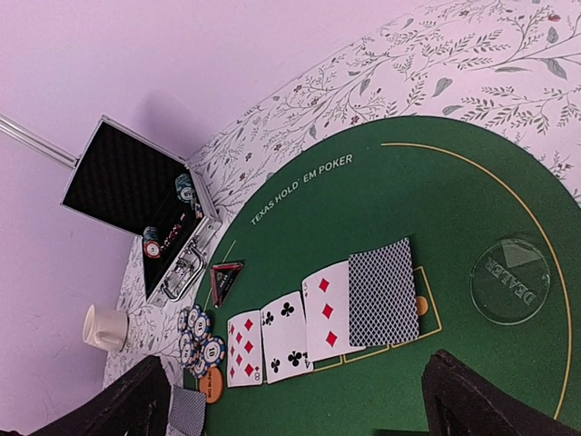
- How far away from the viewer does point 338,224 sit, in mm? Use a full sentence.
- The estimated depth of point 338,224 from the camera is 312 millimeters.
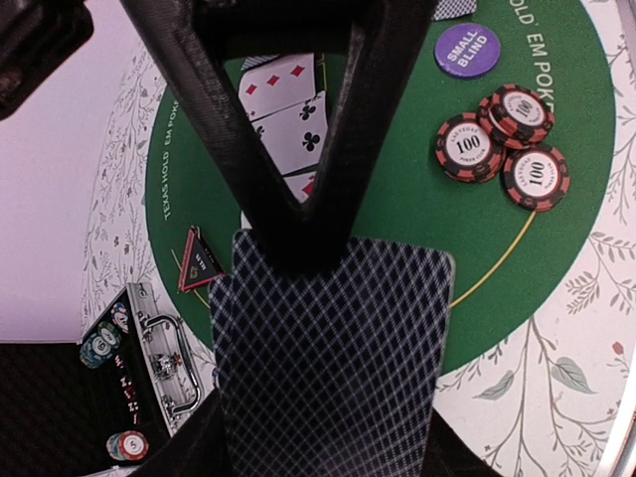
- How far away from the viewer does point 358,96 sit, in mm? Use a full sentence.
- The estimated depth of point 358,96 from the camera is 62 millimeters.
